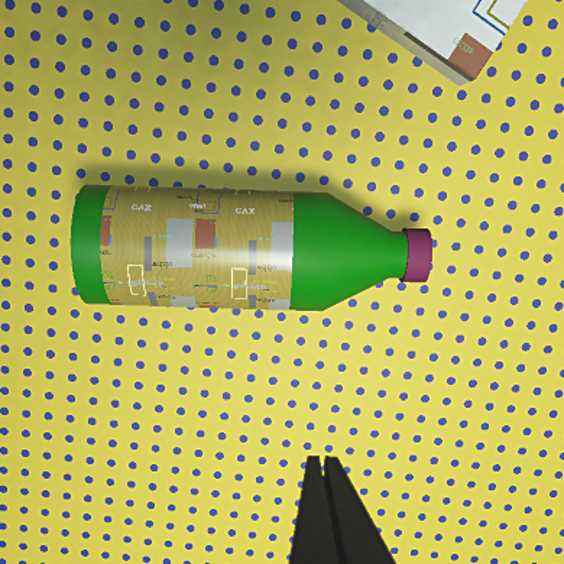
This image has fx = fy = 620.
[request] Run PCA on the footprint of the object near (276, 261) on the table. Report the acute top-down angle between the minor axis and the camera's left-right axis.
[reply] 84 degrees.
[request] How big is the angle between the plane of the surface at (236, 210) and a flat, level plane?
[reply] 46 degrees.
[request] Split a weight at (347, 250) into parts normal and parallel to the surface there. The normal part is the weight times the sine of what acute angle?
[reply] 60 degrees.
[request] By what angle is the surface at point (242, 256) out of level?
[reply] 2 degrees.
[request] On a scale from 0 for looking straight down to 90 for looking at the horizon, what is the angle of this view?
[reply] 11 degrees.
